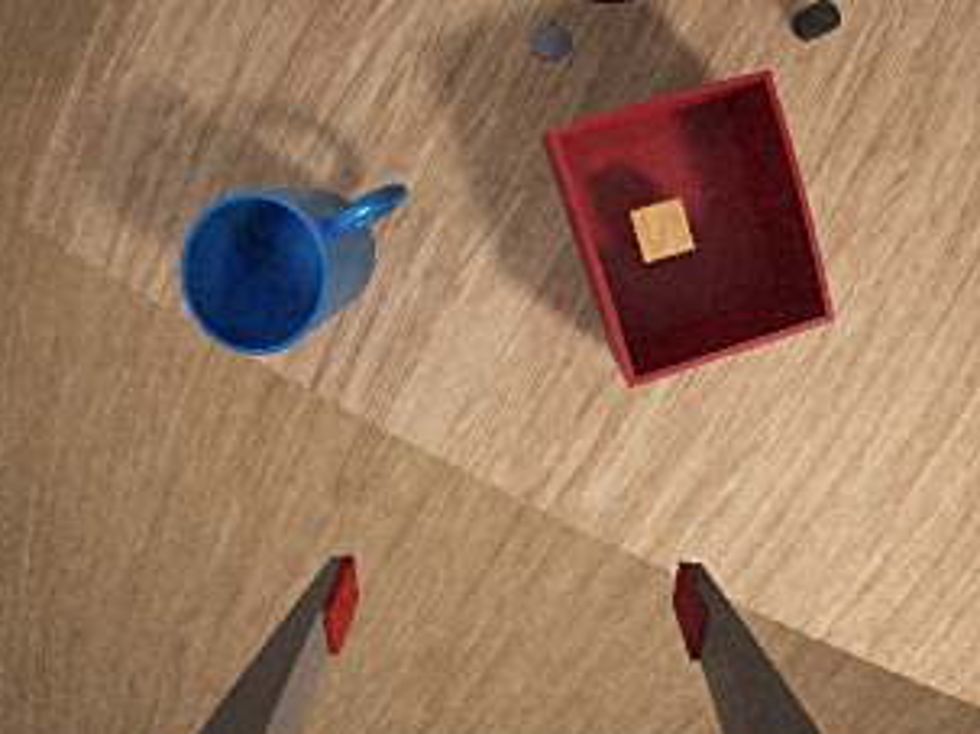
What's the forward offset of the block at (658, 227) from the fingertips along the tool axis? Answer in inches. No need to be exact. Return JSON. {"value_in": 8}
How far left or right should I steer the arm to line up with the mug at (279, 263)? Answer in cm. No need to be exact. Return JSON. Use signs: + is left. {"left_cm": 14}
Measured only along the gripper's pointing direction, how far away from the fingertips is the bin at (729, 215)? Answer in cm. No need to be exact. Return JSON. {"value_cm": 24}
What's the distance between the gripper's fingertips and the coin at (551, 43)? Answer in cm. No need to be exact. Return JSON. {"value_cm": 30}
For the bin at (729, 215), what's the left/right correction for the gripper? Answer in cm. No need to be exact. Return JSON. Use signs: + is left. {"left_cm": -12}
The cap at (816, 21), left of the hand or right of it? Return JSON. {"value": "right"}
